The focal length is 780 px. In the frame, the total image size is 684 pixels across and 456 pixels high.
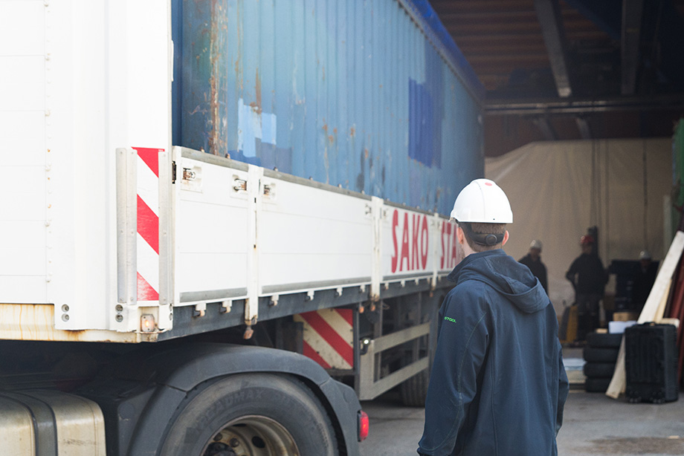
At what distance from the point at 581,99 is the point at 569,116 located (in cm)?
83

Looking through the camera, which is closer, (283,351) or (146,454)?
(146,454)

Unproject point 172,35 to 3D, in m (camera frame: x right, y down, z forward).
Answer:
(-0.74, -0.85, 3.42)

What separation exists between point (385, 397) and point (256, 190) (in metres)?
5.56

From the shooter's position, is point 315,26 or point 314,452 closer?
point 314,452

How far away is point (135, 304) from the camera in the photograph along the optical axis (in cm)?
272

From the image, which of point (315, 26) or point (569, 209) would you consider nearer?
point (315, 26)

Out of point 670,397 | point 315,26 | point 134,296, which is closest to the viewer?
point 134,296

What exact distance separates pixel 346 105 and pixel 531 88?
11.6m

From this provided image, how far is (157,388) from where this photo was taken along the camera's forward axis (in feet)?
10.1

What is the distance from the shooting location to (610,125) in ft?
68.2

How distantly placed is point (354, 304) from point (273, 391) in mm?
1744

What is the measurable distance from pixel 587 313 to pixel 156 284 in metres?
13.5

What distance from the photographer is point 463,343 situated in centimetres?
256

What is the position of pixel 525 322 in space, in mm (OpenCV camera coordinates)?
(633, 327, 2695)

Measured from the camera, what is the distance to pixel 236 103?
367 centimetres

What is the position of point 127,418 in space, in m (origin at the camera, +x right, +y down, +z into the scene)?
(-0.82, 0.73, 3.00)

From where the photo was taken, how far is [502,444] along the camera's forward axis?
2.55 metres

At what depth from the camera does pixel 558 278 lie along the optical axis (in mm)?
18625

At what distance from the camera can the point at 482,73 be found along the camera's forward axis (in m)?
17.8

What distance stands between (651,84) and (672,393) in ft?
29.2

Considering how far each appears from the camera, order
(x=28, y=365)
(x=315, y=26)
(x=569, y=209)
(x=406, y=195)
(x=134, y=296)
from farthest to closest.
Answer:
(x=569, y=209) → (x=406, y=195) → (x=315, y=26) → (x=28, y=365) → (x=134, y=296)

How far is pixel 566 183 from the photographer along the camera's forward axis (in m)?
18.9
